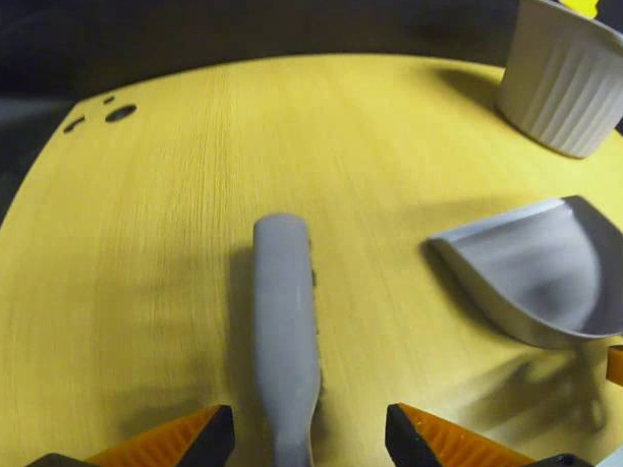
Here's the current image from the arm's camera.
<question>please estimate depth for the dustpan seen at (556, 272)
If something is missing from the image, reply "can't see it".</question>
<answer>18.9 cm</answer>
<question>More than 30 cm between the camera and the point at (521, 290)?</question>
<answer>No</answer>
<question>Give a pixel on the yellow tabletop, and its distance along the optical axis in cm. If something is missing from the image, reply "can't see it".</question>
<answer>(139, 241), 20.6 cm</answer>
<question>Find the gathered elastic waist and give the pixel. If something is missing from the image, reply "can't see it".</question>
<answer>can't see it</answer>
